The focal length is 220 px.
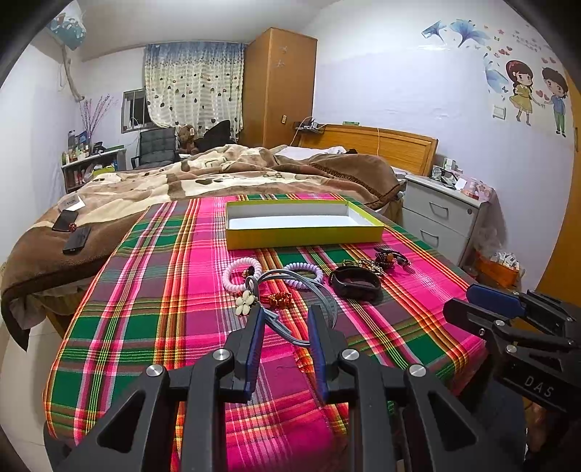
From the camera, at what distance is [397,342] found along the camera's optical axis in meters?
0.195

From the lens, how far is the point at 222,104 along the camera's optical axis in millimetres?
2272

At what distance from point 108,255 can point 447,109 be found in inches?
72.66

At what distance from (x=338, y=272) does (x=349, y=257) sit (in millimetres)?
78

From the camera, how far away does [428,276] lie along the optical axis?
1.012ft

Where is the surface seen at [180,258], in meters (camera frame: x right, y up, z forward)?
(-0.158, -0.007, 0.303)

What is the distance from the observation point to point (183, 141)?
85.35 inches

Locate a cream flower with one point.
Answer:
[246,304]

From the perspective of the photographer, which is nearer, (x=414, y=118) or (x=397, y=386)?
(x=397, y=386)

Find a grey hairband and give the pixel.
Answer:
(309, 287)

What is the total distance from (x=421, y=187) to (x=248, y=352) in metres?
1.093

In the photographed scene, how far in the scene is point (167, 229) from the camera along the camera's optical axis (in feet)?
1.276

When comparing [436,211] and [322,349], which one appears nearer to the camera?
[322,349]

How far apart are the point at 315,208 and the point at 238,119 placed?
2.565m

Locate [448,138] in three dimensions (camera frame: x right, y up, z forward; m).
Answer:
(1.030, 0.740, 1.011)

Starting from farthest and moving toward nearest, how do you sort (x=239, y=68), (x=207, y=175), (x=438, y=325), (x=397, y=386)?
(x=239, y=68) → (x=207, y=175) → (x=438, y=325) → (x=397, y=386)

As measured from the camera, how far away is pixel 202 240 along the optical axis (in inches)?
14.09

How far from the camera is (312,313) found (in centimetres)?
11.2

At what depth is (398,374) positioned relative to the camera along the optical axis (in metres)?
0.068
